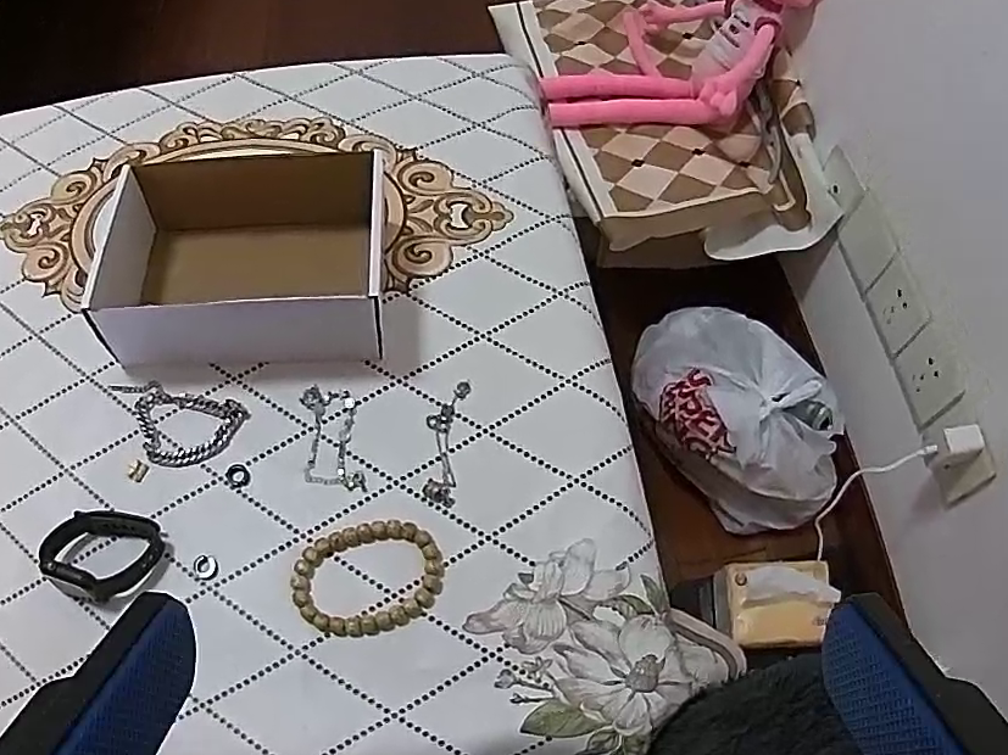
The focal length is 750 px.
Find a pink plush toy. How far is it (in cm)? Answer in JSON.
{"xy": [746, 46], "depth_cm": 83.9}
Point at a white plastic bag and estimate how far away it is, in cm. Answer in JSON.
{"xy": [741, 423], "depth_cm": 78.6}
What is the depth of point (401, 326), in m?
0.493
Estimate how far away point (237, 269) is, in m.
0.501
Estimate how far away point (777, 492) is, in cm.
82.8
